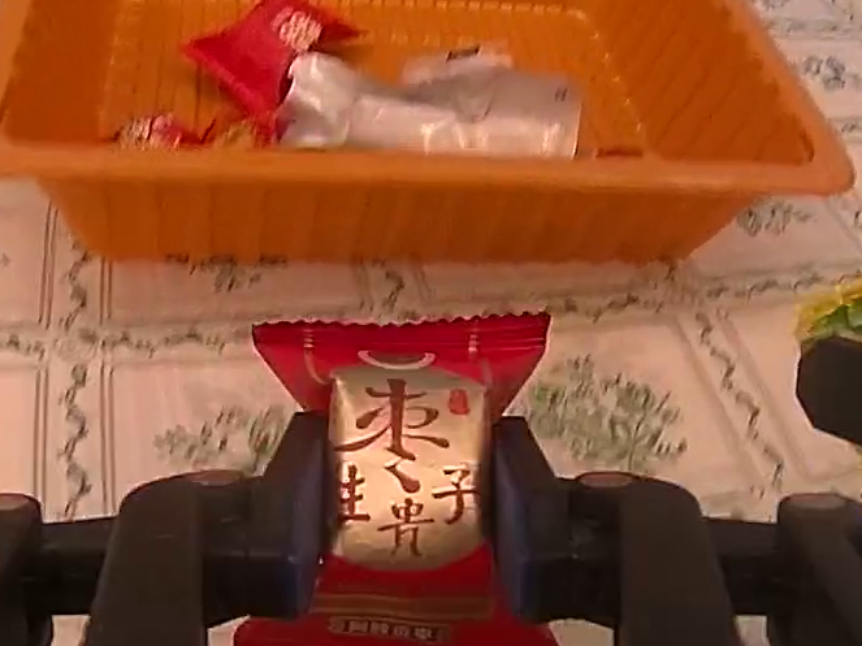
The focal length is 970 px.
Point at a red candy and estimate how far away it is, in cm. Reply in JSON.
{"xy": [247, 56], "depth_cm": 36.5}
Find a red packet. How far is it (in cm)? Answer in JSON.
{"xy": [407, 614], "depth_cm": 13.9}
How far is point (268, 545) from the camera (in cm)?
9.2
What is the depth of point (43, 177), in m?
0.24
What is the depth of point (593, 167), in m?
0.27
